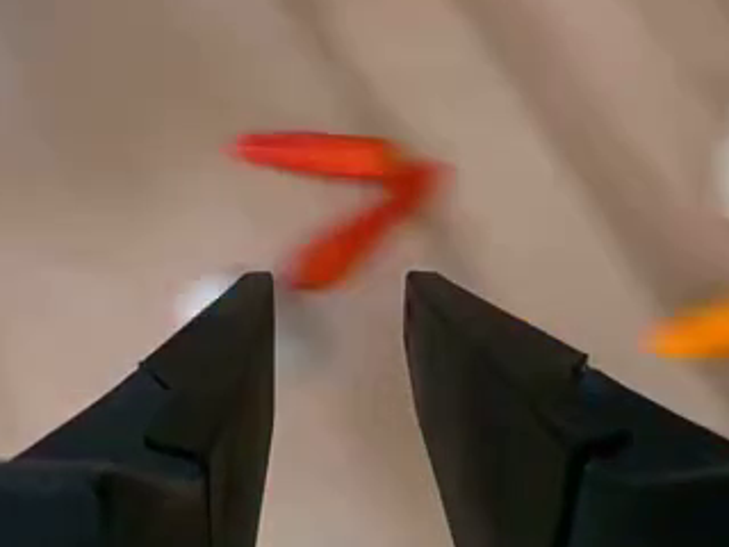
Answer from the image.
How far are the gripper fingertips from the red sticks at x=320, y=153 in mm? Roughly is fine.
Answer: 120
